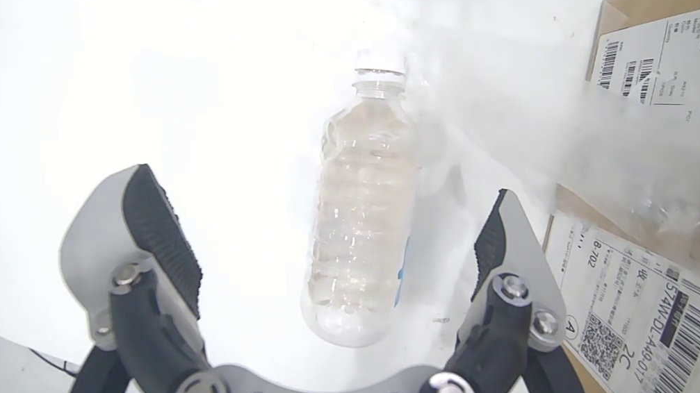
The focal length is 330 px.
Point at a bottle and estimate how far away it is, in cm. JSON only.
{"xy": [370, 149], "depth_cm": 18.0}
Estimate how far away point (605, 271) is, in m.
0.18
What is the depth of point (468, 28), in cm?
21.8
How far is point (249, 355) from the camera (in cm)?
28.6
